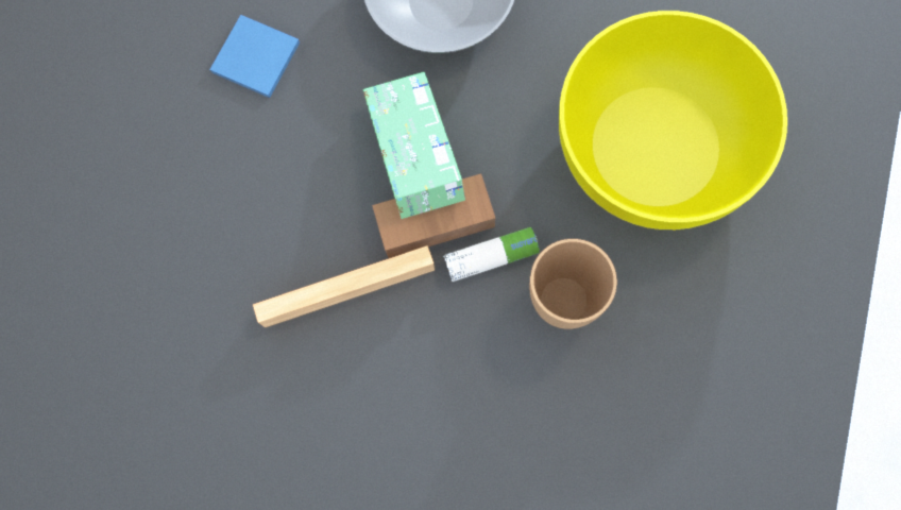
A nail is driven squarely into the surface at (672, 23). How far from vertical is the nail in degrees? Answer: about 86 deg
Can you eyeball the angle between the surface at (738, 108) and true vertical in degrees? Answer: about 36 deg
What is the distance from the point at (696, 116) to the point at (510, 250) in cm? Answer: about 18.7 centimetres
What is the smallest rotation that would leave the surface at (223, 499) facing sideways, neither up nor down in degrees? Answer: about 90 deg
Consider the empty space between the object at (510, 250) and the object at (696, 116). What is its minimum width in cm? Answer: about 4.9 centimetres
